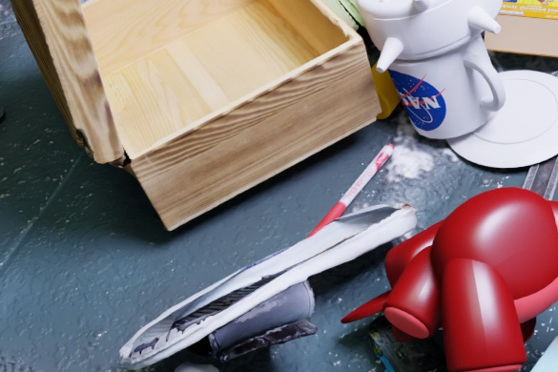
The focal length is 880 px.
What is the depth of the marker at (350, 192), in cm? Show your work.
Opposite edges: (392, 143), (314, 234)
True span parallel to the image plane: about 11.0 cm
Span in pixels = sqrt((392 - 314)^2 + (234 - 143)^2) = 120 px
Distance from the camera = focal length * true span / span in pixels = 880 * 11.0 / 120 = 80.7 cm
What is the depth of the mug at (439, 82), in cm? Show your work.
Opposite edges: (404, 109), (495, 67)
True span parallel to the image plane: about 9.2 cm
Span in pixels = sqrt((495 - 404)^2 + (109 - 67)^2) = 100 px
Distance from the camera = focal length * true span / span in pixels = 880 * 9.2 / 100 = 81.0 cm
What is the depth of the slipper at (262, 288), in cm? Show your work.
Opposite edges: (119, 358), (410, 206)
True span parallel to the image plane: about 26.3 cm
Span in pixels = sqrt((410 - 119)^2 + (358 - 206)^2) = 328 px
Distance from the camera = focal length * true span / span in pixels = 880 * 26.3 / 328 = 70.6 cm
